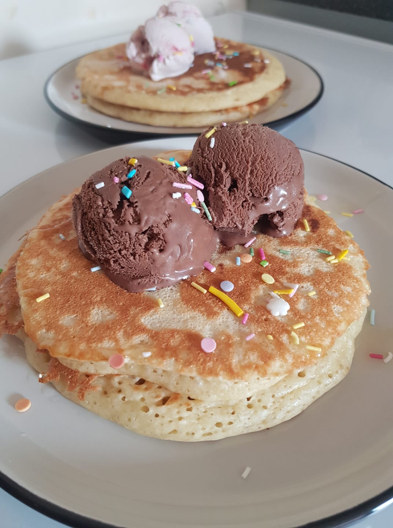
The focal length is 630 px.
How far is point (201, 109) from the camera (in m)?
0.437
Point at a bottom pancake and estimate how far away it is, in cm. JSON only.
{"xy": [186, 410], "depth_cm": 25.9}
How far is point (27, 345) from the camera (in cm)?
27.9
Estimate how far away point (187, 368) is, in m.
0.249
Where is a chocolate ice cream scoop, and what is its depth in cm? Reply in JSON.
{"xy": [141, 225], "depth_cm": 26.5}
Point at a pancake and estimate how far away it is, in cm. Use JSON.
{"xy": [187, 86], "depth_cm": 46.0}
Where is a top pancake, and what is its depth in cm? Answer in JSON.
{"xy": [190, 310], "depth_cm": 26.7}
